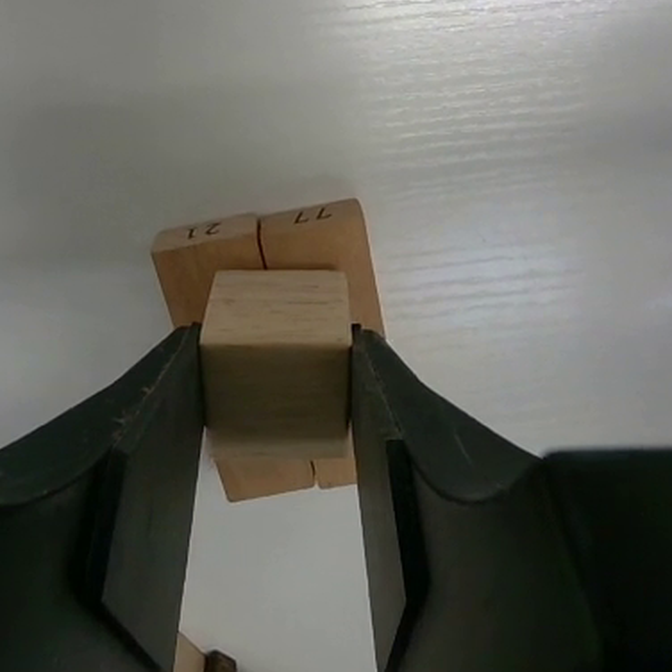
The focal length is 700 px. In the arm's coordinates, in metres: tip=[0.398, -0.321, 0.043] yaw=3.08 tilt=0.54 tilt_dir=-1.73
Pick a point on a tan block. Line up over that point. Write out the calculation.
Tan block: pixel (277, 326)
Where the gripper would land: (275, 341)
Gap right in the image ≈ 0.001 m
Gap up in the image ≈ 0.007 m
Image right, in the arm's axes = (cos(yaw), sin(yaw)) = (cos(3.08), sin(3.08)) = (-0.998, 0.062)
Image up, in the arm's axes = (-sin(yaw), cos(yaw)) = (-0.062, -0.998)
Move = gap right × image right + gap up × image up = 0.001 × (-0.998, 0.062) + 0.007 × (-0.062, -0.998) = (-0.001, -0.007) m
Goal = tip + move = (0.398, -0.321) + (-0.001, -0.007) = (0.397, -0.328) m
Length of the move = √((-0.001)² + (-0.007)²) = 0.007 m
Lined up before moving (within 0.02 m)? 0.007 < 0.02, so yes
